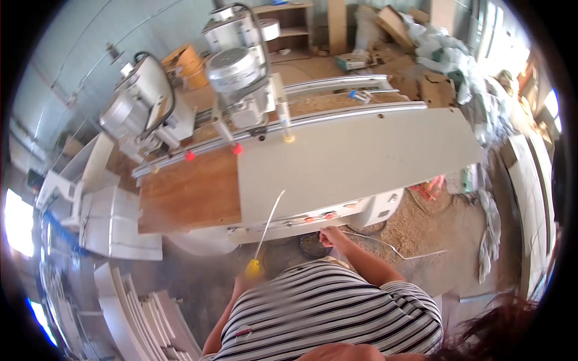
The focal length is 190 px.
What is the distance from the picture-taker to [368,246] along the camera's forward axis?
123.7 cm

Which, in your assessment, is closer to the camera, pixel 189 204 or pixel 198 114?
pixel 189 204

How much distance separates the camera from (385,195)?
0.72 m

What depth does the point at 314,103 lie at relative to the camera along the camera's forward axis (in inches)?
32.07

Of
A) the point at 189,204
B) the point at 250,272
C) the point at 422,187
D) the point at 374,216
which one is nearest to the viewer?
the point at 250,272

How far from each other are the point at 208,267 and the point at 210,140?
115.9cm

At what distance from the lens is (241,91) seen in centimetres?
44.1

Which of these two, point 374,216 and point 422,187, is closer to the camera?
point 374,216

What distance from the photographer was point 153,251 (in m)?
1.34

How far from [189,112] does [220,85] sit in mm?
515

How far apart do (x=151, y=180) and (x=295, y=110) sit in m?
0.86

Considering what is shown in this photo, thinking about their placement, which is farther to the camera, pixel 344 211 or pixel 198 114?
pixel 198 114

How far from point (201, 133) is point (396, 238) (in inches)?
60.13

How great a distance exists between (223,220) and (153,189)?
0.49 metres

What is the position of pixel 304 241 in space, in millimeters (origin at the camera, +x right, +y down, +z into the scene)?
(141, 449, 1305)

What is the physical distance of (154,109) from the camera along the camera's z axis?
21.02 inches

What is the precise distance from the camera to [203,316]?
1.14m

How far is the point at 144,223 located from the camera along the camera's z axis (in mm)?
777

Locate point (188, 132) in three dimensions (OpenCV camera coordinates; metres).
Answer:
(-0.491, -0.248, 0.829)

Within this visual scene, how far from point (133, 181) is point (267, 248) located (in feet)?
3.43

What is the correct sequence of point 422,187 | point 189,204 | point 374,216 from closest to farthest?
1. point 189,204
2. point 374,216
3. point 422,187

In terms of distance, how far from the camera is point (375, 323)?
0.16m

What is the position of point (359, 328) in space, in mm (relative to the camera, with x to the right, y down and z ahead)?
(95, 190, 164)
